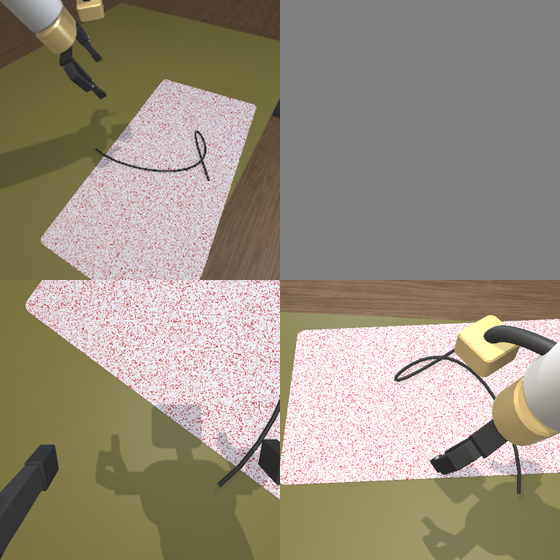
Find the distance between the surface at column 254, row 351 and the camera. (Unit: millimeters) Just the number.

300

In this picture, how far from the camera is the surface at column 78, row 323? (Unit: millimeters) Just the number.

334

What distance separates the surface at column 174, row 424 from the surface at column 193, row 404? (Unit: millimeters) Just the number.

34

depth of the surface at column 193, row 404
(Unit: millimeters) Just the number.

306

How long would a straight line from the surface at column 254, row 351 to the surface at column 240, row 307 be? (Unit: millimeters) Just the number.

61

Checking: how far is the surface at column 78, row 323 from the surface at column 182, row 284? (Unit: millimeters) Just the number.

150

